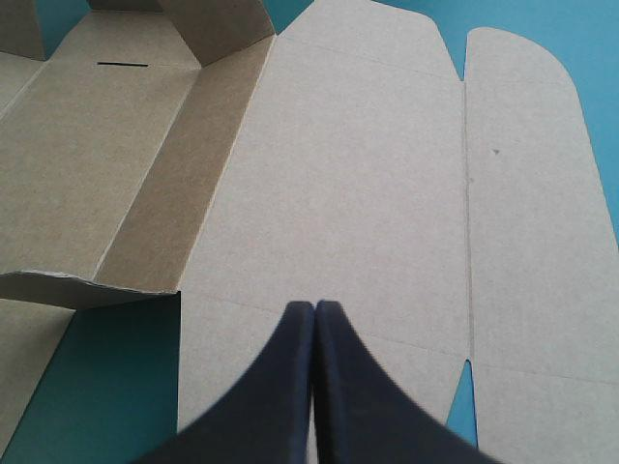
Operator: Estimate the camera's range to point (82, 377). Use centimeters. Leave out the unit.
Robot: 30.2
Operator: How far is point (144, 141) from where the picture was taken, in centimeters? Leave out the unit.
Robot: 43.1
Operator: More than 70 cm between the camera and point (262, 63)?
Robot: No
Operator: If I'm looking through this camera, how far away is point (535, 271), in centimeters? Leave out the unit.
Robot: 32.9
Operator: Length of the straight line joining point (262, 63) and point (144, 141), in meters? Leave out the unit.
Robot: 0.127
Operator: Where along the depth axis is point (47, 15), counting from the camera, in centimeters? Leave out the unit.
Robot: 56.9
